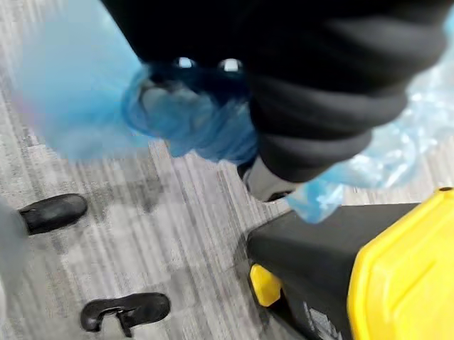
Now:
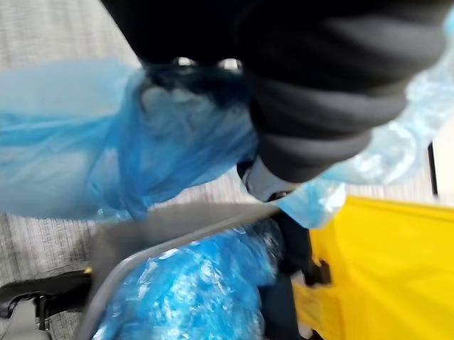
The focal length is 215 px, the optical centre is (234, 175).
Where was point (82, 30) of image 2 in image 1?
hidden
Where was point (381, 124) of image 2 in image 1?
on the gripper
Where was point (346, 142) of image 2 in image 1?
on the gripper
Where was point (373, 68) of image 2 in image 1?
on the gripper
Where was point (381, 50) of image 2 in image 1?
on the gripper
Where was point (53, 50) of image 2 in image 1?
hidden
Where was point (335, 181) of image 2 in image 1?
on the gripper
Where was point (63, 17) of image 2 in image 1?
hidden
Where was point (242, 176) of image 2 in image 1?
on the gripper
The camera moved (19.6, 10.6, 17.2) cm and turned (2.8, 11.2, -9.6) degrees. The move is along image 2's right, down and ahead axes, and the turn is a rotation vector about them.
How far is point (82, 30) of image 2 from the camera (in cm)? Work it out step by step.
Same point in image 1: hidden, so can't triangulate
Estimated depth ~ 48.6 cm
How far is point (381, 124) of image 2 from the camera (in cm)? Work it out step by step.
Same point in image 1: it moves with the camera, so can't triangulate
Estimated depth ~ 5.7 cm
